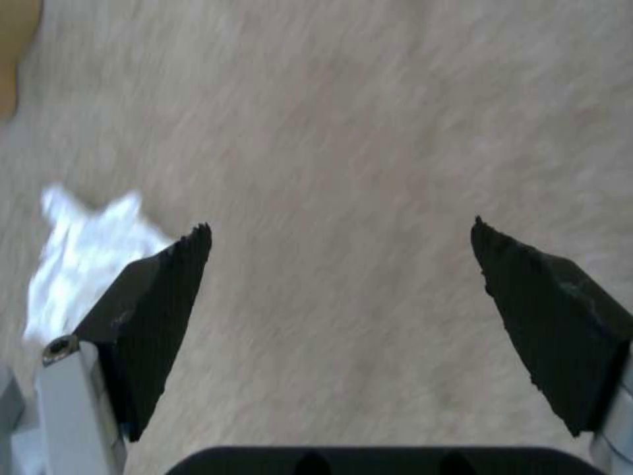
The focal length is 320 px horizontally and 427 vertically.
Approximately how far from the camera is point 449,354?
229 mm

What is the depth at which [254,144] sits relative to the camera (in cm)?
23.2

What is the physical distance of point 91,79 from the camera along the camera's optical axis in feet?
0.772

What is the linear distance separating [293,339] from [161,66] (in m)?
0.179

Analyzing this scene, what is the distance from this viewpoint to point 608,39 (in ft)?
0.739

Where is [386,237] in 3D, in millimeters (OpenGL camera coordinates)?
(49, 1, -230)

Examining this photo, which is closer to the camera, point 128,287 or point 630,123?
point 128,287

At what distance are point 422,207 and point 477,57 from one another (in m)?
0.090

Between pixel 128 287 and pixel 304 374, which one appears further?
pixel 304 374

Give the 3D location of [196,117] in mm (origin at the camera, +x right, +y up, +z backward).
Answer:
(-89, 67, -233)

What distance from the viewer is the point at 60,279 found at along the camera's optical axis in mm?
218

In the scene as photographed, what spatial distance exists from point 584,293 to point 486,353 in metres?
0.166

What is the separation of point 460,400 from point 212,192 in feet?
0.696

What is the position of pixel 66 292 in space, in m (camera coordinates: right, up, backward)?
(-0.174, -0.028, -0.218)

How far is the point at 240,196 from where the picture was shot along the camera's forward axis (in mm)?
233

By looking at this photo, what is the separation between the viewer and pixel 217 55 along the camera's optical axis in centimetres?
23.3

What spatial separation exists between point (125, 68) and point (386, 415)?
27.1 cm

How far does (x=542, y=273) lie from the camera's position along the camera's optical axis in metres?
0.088

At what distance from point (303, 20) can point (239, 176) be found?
3.83 inches

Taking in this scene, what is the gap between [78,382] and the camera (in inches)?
2.52
